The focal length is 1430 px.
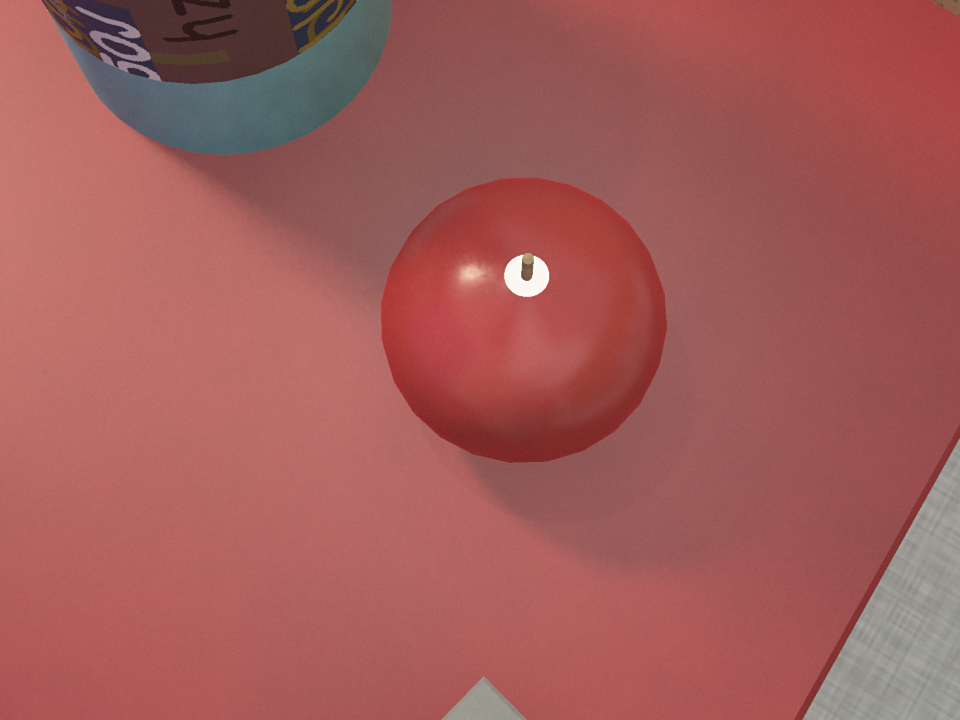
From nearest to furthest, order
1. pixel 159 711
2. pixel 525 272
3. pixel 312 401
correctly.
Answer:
pixel 525 272 < pixel 159 711 < pixel 312 401

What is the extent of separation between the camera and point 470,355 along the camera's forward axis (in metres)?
0.30

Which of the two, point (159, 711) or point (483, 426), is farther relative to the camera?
point (159, 711)

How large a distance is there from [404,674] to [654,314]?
10.5 cm

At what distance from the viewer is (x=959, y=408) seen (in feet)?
1.18

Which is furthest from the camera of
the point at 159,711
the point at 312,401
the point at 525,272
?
the point at 312,401

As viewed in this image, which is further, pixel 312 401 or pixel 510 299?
pixel 312 401

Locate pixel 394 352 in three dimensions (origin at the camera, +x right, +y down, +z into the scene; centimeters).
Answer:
(-1.9, -0.2, 32.1)

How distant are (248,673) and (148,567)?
3.6cm

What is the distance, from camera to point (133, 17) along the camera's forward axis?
1.029ft

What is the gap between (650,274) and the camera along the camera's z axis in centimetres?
32.0

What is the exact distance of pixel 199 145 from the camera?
0.38 m

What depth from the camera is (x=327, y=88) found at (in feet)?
1.21

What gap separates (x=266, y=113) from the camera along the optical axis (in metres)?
0.36

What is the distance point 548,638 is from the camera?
0.34 m

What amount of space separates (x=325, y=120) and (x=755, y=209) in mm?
116

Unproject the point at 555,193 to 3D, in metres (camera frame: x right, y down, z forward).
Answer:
(0.017, -0.037, 0.319)

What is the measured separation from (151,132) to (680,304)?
146 mm

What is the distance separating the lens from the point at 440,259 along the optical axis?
1.021 feet

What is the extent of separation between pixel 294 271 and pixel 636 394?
10.2 cm

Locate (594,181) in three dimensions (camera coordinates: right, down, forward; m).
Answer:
(0.030, -0.047, 0.377)

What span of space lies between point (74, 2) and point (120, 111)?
0.06 metres
